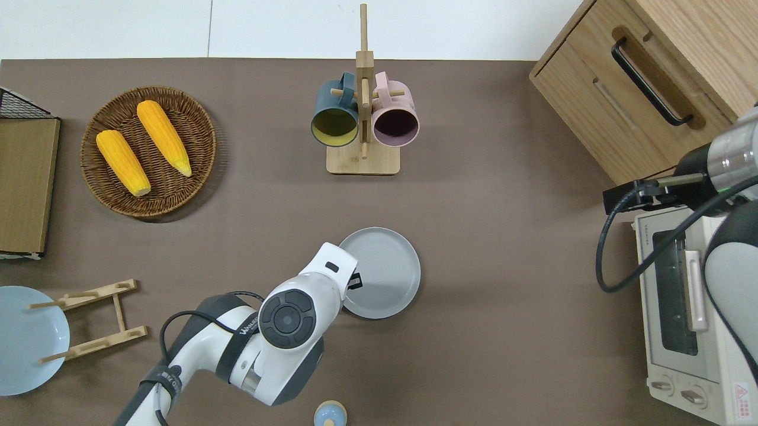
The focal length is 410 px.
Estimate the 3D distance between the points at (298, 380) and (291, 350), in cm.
6.5
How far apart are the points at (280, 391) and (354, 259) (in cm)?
21.7
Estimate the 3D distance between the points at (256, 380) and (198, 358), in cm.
7.8
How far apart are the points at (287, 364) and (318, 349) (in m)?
0.05
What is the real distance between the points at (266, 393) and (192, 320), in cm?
13.5
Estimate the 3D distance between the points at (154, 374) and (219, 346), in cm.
7.9
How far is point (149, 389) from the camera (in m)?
0.45
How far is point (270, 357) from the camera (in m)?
0.50
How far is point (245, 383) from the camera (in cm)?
52.8
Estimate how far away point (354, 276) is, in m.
0.76
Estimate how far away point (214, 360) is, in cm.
53.1
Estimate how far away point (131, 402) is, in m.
0.44
